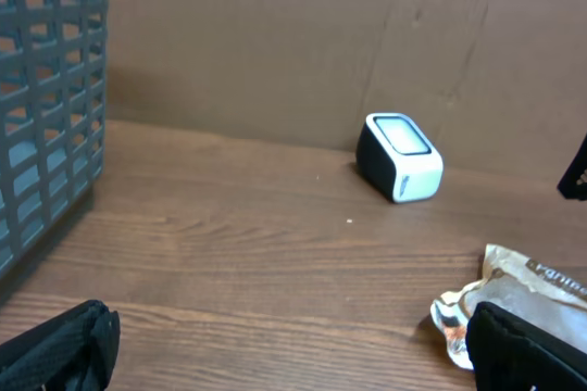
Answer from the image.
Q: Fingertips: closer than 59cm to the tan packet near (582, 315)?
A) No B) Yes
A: B
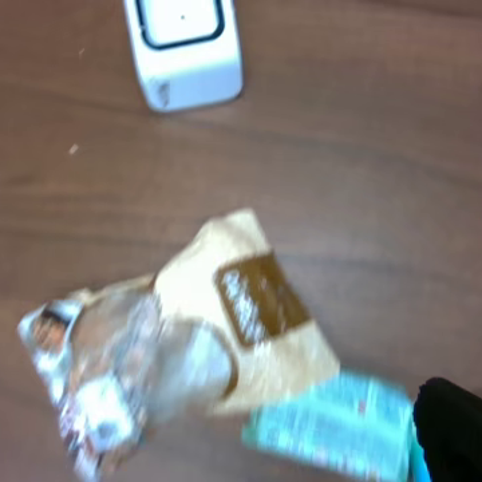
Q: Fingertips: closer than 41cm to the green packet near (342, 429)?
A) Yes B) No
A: A
